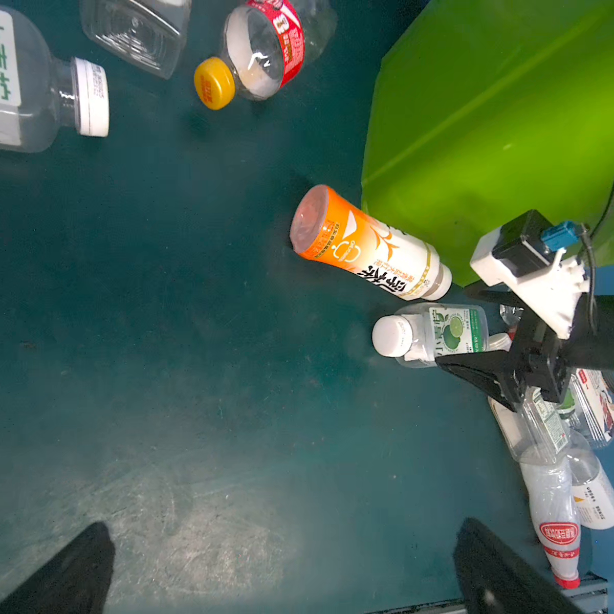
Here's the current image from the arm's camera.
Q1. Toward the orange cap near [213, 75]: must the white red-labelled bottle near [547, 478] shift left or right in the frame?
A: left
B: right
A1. A

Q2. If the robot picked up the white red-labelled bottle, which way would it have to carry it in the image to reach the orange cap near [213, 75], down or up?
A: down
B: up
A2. B

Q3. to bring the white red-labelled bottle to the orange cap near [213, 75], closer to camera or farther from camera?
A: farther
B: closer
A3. B

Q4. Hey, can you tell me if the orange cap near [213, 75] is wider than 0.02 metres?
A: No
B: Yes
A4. B

